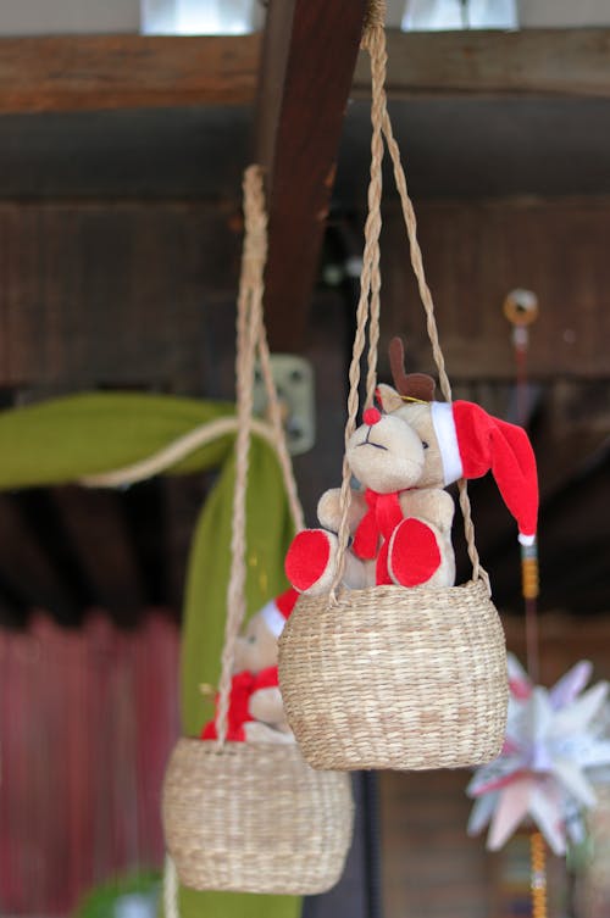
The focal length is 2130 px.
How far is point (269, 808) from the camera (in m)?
1.414
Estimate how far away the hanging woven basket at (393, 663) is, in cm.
119.5
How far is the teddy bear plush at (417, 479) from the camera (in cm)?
123.1
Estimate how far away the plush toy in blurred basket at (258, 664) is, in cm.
145.6
